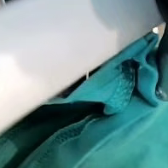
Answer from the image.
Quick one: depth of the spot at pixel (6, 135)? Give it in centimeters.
I'd say 12.0 centimeters.
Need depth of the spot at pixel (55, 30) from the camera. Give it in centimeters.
Its depth is about 8.1 centimeters.
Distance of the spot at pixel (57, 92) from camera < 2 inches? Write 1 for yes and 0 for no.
0
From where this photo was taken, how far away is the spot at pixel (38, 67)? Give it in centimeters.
8.2 centimeters, roughly.
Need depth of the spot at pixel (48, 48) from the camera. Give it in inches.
The depth is 3.2 inches.
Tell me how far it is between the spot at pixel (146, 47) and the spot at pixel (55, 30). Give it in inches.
Roughly 1.6 inches in a straight line.
